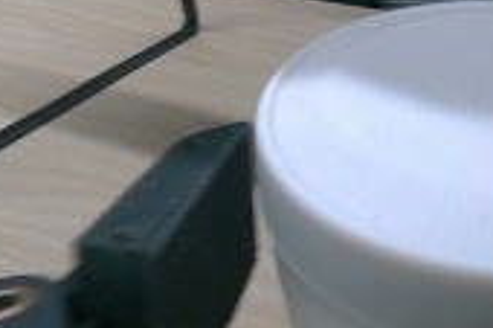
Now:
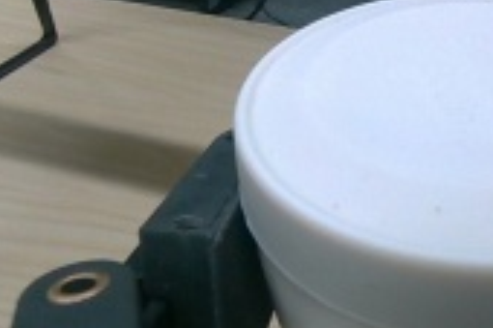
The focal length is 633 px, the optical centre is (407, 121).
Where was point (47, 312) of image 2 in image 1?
on the gripper
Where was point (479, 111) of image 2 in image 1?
moved
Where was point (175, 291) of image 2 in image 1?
on the gripper
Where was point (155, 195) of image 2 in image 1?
hidden
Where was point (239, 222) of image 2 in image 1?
on the gripper
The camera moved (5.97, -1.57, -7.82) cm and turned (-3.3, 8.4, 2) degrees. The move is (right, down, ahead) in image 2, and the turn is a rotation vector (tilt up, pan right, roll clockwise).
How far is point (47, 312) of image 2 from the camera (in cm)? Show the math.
Match in image 1: it moves with the camera, so can't triangulate
Estimated depth ≈ 6.2 cm
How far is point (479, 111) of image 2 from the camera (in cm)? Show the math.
Match in image 1: it moved, so can't triangulate
Estimated depth ≈ 7.3 cm
